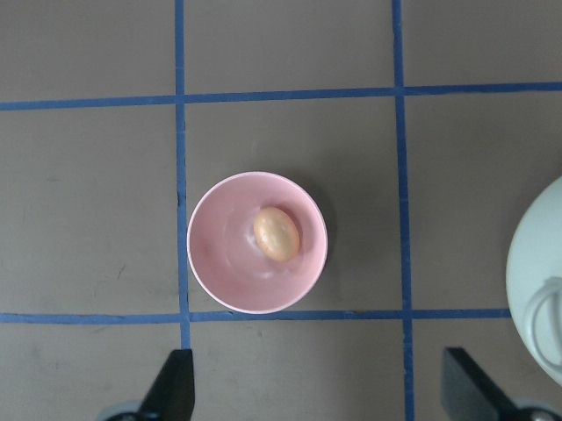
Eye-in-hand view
The depth of the surface at <332, 189> is 0.438 meters.
Seen from the camera, the surface at <450, 196> lies at a depth of 0.431 meters.
From where the picture was taken, the surface at <515, 216> is about 0.426 meters away.
Relative to the camera, the surface at <235, 221> sits at a depth of 0.432 meters.
From the viewpoint of this photo, the surface at <109, 368> is 0.446 meters away.
Relative to the camera, the surface at <399, 213> sits at a depth of 0.434 meters.
The surface at <267, 204> sits 0.432 meters from the camera.
